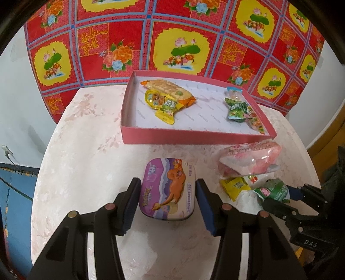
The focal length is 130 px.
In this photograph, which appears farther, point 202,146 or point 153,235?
point 202,146

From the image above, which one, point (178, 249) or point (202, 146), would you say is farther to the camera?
point (202, 146)

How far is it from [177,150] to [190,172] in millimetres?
62

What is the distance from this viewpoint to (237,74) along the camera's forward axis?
0.863 ft

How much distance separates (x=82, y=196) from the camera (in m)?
0.118

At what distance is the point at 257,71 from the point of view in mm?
248

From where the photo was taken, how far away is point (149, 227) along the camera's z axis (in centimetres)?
11.5

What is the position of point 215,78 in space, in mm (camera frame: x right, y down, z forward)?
(118, -166, 275)

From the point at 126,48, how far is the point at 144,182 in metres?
0.245

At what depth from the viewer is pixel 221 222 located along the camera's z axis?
0.214 ft

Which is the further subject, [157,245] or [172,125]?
[172,125]

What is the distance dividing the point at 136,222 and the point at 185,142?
0.119 metres

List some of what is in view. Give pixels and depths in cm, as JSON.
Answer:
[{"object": "red floral cloth", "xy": [129, 43], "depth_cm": 18.8}, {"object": "pale marbled round table", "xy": [86, 151], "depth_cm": 15.2}, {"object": "purple tin", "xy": [168, 190], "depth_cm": 10.6}]

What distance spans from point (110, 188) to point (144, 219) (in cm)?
5.1

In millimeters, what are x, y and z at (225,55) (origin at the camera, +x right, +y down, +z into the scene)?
(132, -204, 222)

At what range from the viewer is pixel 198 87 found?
0.944ft

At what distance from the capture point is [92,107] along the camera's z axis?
0.202 m

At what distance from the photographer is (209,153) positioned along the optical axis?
0.182m
